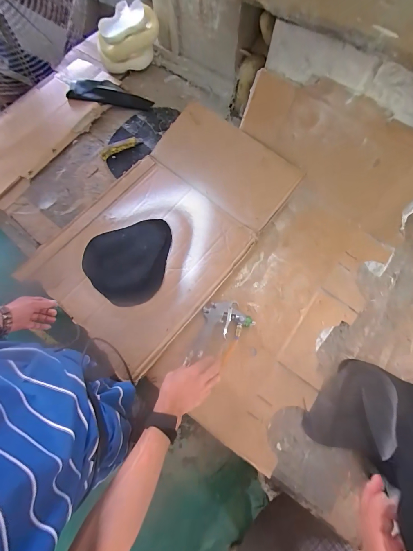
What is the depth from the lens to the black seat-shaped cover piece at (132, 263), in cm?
75.7
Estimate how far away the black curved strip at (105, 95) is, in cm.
89.8
